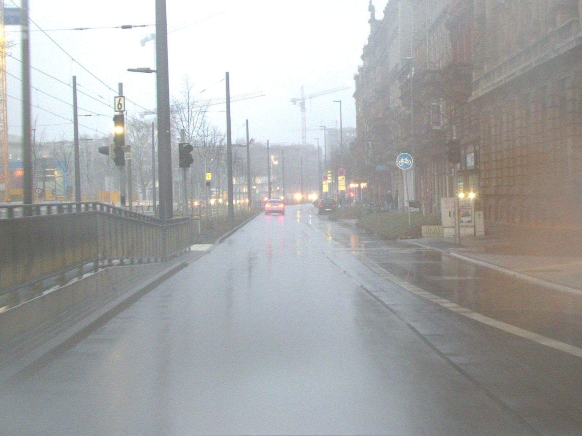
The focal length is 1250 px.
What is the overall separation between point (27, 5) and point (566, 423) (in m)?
8.53

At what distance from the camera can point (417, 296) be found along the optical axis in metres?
46.1

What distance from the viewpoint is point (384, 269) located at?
46.1 metres

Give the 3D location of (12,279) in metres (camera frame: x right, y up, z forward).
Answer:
(-2.72, -0.60, 12.16)

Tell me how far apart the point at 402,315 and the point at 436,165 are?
223 inches

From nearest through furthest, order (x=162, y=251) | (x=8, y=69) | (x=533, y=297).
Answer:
(x=8, y=69) → (x=533, y=297) → (x=162, y=251)

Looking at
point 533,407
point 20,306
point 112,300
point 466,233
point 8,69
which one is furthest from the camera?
point 466,233

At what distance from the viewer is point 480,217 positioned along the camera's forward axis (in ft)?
148

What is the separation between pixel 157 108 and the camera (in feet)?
107

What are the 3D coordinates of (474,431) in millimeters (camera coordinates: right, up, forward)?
(1212, -1402, 8250)

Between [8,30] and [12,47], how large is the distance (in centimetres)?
19

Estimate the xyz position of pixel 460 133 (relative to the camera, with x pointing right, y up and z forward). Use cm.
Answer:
(621, 309, 4566)

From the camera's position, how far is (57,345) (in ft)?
38.0

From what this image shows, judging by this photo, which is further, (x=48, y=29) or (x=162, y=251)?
(x=162, y=251)

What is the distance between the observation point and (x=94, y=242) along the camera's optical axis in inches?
678

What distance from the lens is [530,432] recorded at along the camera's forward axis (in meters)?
8.14

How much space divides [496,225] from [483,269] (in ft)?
5.40

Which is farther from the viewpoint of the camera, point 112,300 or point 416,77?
point 416,77

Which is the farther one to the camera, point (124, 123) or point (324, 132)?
point (324, 132)

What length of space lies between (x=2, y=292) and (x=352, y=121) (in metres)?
35.0

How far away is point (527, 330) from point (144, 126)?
20.2 meters

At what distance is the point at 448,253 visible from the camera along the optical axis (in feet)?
150

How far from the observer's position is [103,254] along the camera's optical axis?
17.9m
